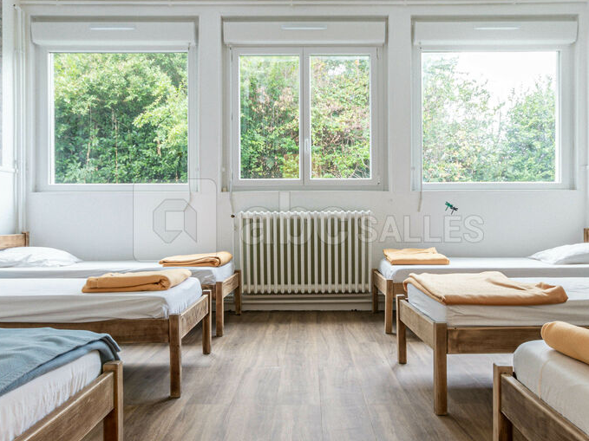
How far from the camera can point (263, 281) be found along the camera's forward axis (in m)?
4.84

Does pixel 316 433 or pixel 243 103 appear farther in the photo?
pixel 243 103

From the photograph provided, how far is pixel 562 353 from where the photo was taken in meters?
1.49

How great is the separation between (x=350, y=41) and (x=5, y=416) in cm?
429

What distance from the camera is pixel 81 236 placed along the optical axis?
196 inches

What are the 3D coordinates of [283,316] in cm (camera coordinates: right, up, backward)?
(-9, -77, -469)

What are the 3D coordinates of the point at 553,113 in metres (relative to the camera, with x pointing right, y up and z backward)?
(2.26, 0.93, -5.05)

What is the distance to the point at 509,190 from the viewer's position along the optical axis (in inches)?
195

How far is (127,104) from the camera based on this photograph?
16.6 ft

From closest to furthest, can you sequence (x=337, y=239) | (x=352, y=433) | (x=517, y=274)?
(x=352, y=433), (x=517, y=274), (x=337, y=239)

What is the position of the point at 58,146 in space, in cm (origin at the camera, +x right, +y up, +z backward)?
(-204, 64, -511)

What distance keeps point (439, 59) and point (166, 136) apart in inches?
96.2

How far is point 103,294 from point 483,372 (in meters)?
1.96

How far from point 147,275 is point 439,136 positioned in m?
3.09

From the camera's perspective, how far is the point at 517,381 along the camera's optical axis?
5.32ft

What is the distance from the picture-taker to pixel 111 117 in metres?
5.07

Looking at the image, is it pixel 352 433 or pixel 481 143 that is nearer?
pixel 352 433

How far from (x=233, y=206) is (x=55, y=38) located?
2.05 metres

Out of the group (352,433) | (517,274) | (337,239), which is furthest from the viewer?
(337,239)

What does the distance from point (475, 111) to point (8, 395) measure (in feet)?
15.0

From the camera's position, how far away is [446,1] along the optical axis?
485 centimetres

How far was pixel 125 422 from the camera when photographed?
2.35m
